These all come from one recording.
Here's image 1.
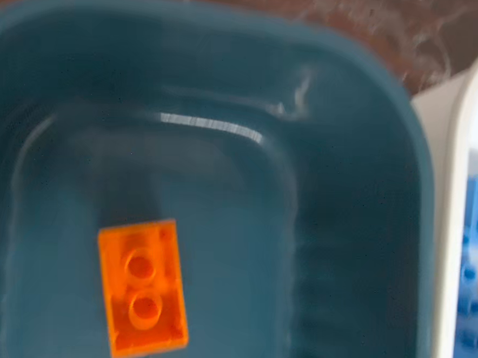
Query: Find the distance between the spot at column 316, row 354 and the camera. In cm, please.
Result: 17.5 centimeters
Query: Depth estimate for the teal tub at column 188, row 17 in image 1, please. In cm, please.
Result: 11.4 centimeters
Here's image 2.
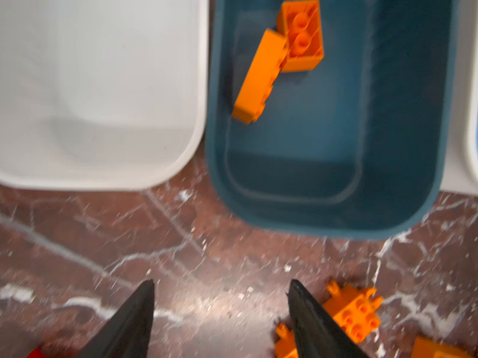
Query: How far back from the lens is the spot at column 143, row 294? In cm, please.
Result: 8.0 centimeters
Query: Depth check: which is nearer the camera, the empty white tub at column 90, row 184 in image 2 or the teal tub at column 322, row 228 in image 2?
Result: the empty white tub
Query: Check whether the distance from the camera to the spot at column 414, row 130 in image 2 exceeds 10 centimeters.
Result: yes
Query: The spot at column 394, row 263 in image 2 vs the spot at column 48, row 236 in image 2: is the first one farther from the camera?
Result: yes
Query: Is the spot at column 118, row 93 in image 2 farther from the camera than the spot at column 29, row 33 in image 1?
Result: yes
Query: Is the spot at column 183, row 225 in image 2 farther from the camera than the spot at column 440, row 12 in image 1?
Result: no
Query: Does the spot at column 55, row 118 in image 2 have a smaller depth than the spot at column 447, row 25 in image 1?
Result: yes
